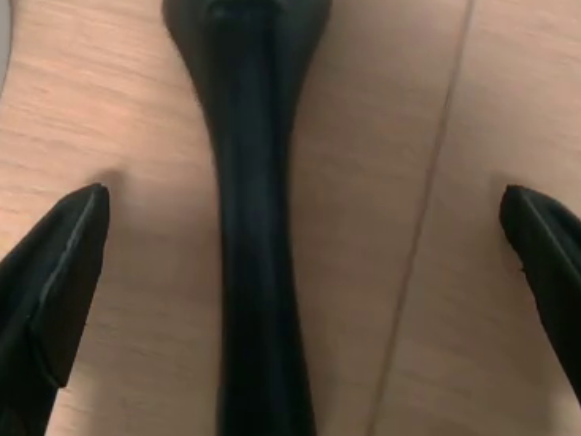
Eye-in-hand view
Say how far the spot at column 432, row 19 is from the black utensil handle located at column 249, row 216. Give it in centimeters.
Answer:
Straight-line distance, the spot at column 432, row 19 to the black utensil handle located at column 249, row 216: 7.9 centimeters.
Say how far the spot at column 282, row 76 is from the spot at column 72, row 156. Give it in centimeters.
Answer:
Straight-line distance, the spot at column 282, row 76 to the spot at column 72, row 156: 6.1 centimeters.
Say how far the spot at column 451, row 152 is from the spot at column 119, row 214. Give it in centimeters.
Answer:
Straight-line distance, the spot at column 451, row 152 to the spot at column 119, row 214: 8.9 centimeters.
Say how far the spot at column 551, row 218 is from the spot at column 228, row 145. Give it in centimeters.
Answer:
Straight-line distance, the spot at column 551, row 218 to the spot at column 228, row 145: 7.4 centimeters.
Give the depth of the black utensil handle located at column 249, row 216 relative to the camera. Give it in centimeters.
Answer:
The image puts the black utensil handle located at column 249, row 216 at a depth of 12.2 centimeters.
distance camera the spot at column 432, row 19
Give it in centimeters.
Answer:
The depth of the spot at column 432, row 19 is 14.8 centimeters.
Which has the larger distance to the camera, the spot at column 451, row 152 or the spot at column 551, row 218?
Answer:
Depth comparison of the spot at column 451, row 152 and the spot at column 551, row 218: the farther is the spot at column 451, row 152.
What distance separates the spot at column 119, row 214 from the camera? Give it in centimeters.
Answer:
The spot at column 119, row 214 is at a depth of 13.5 centimeters.
